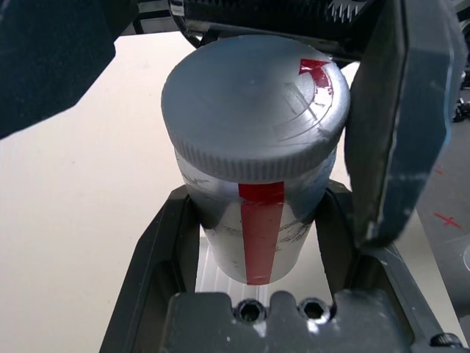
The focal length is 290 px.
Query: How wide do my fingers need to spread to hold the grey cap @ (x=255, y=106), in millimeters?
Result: The real width of the grey cap @ (x=255, y=106) is roughly 51 mm.
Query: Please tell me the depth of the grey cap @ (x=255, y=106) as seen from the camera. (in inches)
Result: From where the picture was taken, the grey cap @ (x=255, y=106) is about 3.1 in away.
